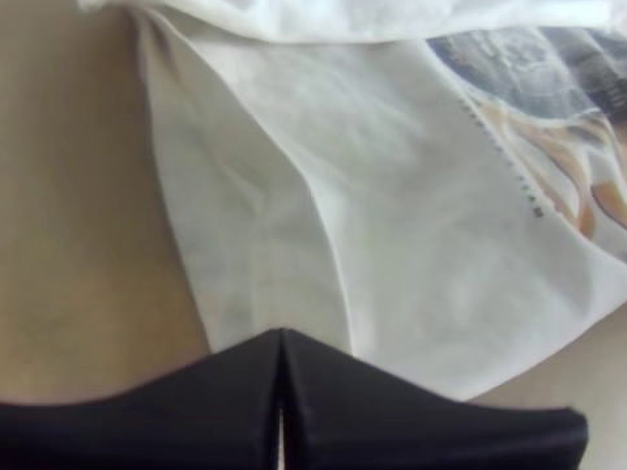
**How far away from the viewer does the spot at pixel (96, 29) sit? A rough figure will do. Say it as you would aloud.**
twenty-two centimetres

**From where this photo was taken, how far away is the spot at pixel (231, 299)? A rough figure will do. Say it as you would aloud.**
fourteen centimetres

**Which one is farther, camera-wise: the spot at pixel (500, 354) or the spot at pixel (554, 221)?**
the spot at pixel (554, 221)

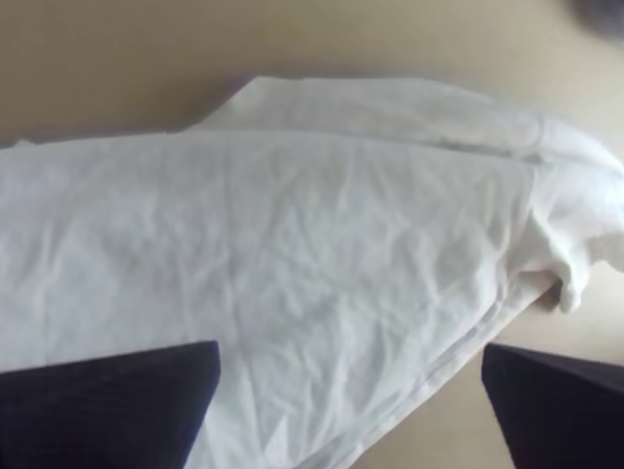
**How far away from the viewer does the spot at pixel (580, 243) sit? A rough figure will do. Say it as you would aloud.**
twenty-nine centimetres

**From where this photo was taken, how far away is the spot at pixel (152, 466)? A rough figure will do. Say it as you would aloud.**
eight centimetres

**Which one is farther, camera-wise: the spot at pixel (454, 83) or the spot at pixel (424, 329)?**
the spot at pixel (454, 83)

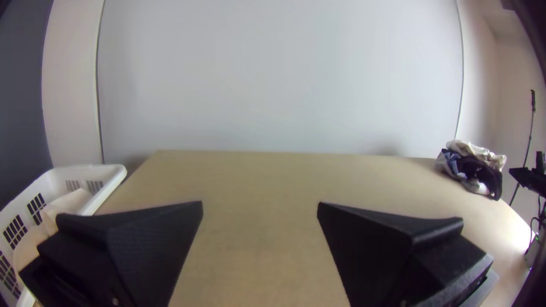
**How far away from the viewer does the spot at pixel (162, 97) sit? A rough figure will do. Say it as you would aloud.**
fifty-nine centimetres

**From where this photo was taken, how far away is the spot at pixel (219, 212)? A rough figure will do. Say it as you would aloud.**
thirty centimetres

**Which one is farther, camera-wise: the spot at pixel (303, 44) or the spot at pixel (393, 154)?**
the spot at pixel (393, 154)

